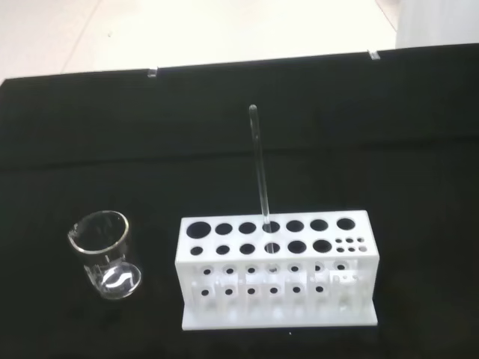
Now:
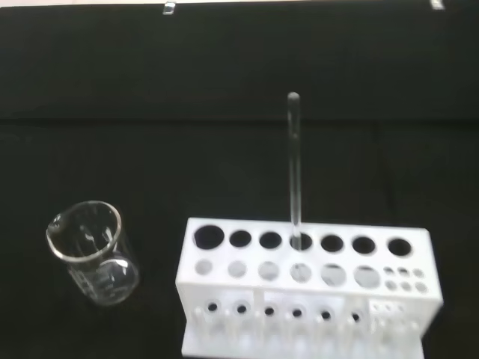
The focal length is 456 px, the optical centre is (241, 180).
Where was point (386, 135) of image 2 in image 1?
[337, 156]
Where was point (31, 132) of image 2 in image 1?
[41, 174]
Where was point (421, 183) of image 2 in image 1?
[367, 189]
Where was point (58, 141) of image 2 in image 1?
[64, 180]
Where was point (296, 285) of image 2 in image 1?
[268, 255]
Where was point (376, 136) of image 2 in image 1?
[329, 157]
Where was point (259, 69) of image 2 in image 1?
[230, 113]
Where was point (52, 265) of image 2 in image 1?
[67, 274]
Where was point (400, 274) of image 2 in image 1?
[347, 241]
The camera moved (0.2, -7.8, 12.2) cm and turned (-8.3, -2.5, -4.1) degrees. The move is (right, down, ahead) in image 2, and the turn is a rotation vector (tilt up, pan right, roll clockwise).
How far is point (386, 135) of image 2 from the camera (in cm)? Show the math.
Match in image 1: (337, 156)
Lens distortion: small
Without the rotation = (337, 156) rotated by (8.3, 2.5, 4.1) degrees = (364, 96)
Parallax in y = 96 - 135 = -39 px
Pixels from centre = 96 - 180 = -84 px
Depth = (focal length * move down - pixels from centre * move ahead) / parallax = (456 * (-7.8) - (-84) * 12.2) / (-39) = (-3556.8 - (-1024.8)) / (-39) = -2532 / (-39) = 64.9 cm
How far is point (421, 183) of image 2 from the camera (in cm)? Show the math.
Match in image 1: (367, 189)
Lens distortion: small
Without the rotation = (367, 189) rotated by (8.3, 2.5, 4.1) degrees = (391, 132)
Parallax in y = 132 - 183 = -51 px
Pixels from centre = 132 - 180 = -48 px
Depth = (focal length * move down - pixels from centre * move ahead) / parallax = (456 * (-7.8) - (-48) * 12.2) / (-51) = (-3556.8 - (-585.6)) / (-51) = -2971.2 / (-51) = 58.3 cm
